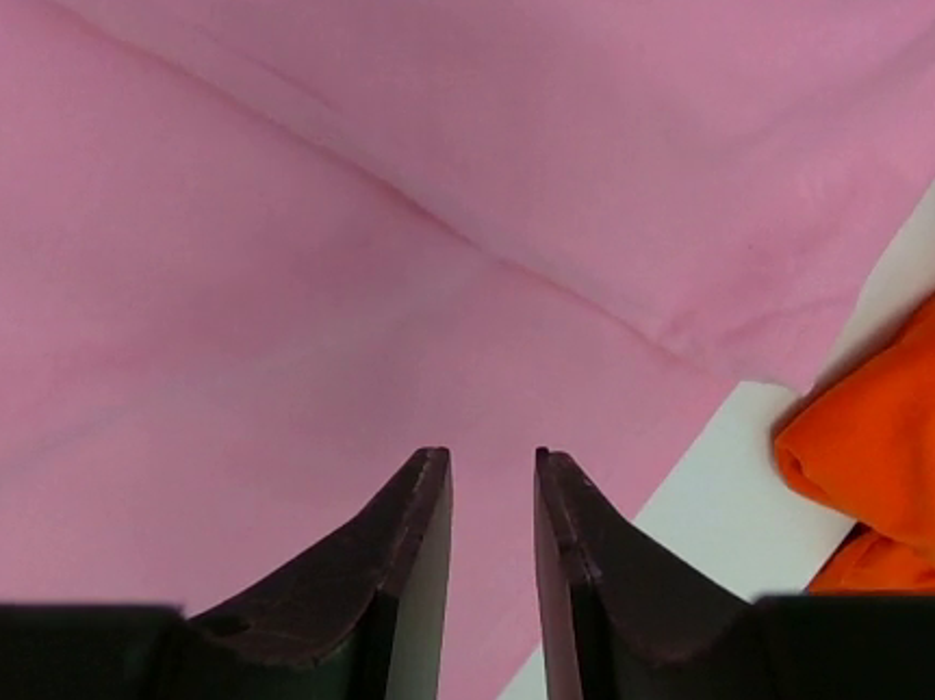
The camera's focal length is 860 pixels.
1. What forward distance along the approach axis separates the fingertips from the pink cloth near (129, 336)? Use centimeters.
About 5cm.
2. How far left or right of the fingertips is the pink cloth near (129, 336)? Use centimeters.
I'd say 8cm left.
